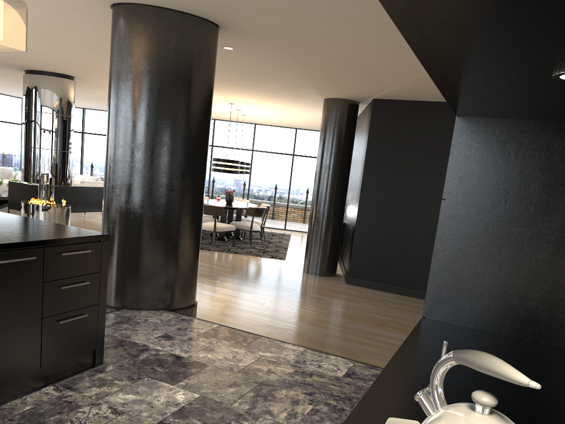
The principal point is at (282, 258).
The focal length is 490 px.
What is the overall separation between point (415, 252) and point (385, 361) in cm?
293

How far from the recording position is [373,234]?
7.18 m

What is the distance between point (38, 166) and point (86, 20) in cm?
440

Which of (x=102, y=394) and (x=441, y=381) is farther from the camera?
(x=102, y=394)

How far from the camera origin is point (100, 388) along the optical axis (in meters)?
2.80

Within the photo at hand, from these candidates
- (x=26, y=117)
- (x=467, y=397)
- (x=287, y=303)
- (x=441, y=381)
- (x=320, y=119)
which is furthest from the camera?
(x=320, y=119)

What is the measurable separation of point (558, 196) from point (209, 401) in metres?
2.05

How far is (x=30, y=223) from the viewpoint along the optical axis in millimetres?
3048

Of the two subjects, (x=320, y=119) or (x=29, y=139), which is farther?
(x=320, y=119)

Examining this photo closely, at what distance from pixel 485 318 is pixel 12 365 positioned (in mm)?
2303

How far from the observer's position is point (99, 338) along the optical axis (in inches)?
121

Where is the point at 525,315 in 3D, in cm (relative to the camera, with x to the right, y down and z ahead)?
(93, 22, 186)

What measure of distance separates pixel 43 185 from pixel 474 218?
27.1 feet

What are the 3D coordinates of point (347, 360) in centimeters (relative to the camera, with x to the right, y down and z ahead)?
(49, 77, 369)

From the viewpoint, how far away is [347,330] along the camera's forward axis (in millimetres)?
5149

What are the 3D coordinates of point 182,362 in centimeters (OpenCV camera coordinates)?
(-68, 70, 330)

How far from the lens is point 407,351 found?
1.59 metres

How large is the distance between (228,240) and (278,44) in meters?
5.86

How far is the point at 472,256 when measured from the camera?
1914 mm

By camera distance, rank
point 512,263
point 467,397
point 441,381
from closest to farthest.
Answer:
point 441,381, point 467,397, point 512,263

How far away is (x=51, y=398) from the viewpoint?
8.65 ft

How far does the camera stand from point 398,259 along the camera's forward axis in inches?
278

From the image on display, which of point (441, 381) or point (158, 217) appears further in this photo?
point (158, 217)
